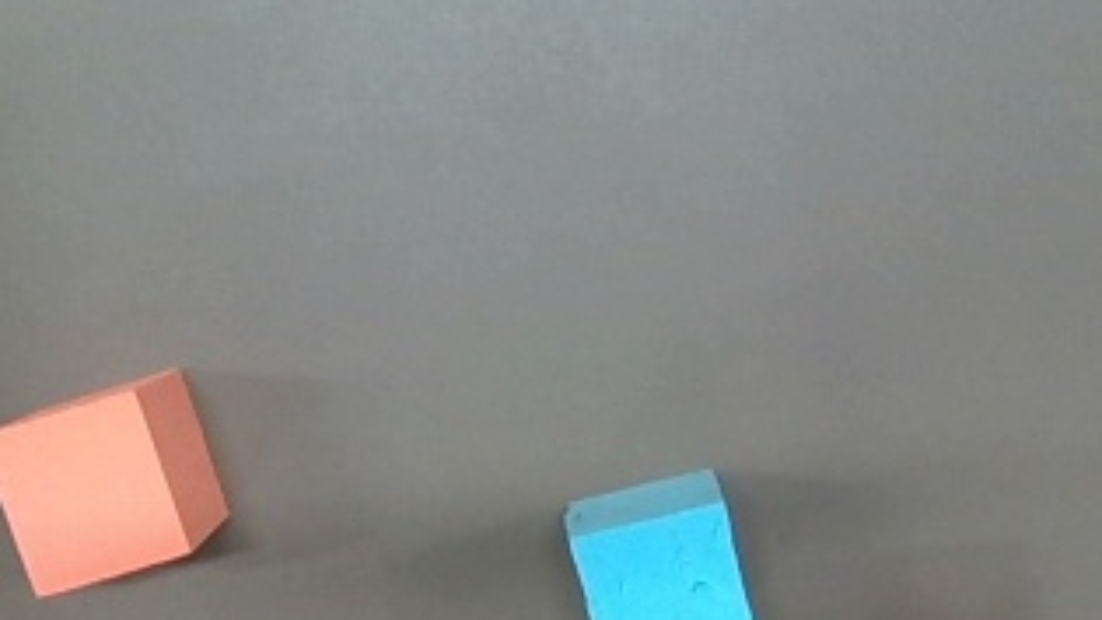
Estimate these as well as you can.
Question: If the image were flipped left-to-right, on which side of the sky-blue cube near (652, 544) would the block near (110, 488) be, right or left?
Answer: Right

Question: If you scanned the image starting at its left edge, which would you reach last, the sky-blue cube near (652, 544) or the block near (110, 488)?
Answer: The sky-blue cube

